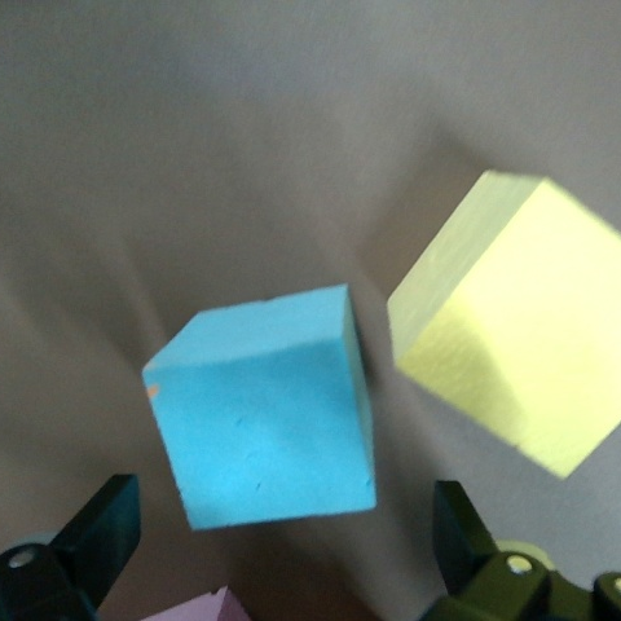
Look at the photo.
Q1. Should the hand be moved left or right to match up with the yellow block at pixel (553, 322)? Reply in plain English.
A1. Horizontally, the yellow block at pixel (553, 322) is offset from the gripper to the right.

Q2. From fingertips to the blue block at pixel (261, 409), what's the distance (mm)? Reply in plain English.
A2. From the end effector fingertips to the blue block at pixel (261, 409) it is 38mm.

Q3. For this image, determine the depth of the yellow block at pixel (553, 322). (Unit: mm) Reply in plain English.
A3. The yellow block at pixel (553, 322) has a depth from the camera of 128mm.

